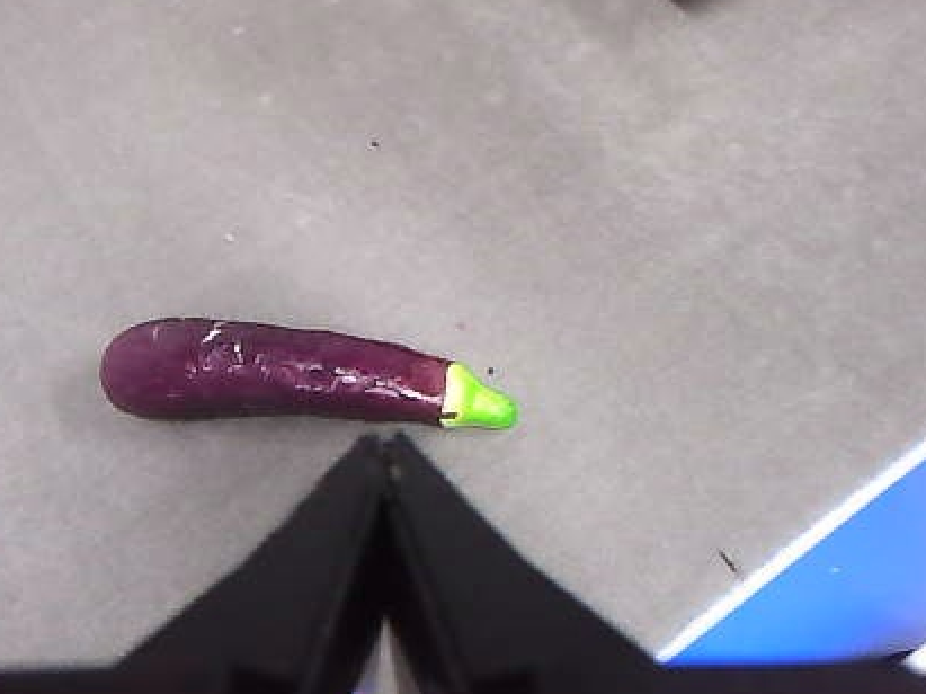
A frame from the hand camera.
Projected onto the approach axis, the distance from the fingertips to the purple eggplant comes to 0.25 metres.
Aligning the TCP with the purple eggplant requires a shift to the left.
